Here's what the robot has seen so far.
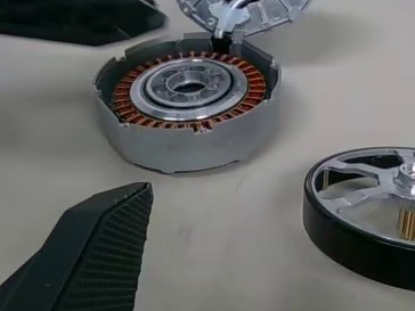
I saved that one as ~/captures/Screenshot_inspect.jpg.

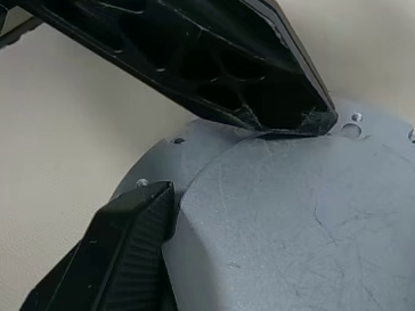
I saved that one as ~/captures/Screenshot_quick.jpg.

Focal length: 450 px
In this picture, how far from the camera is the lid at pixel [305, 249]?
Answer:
8.8 centimeters
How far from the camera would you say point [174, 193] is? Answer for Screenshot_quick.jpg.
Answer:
9.7 centimeters
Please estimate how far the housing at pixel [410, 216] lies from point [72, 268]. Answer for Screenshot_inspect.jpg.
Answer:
12.6 centimeters
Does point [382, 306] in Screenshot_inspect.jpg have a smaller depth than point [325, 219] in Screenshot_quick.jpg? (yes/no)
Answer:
no
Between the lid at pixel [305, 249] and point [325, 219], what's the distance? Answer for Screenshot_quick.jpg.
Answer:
0.8 centimeters
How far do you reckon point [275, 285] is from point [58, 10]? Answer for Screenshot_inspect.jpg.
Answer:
13.5 centimeters
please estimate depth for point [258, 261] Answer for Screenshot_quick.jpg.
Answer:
8.8 centimeters
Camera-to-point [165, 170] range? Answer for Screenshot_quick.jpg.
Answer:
10.6 centimeters
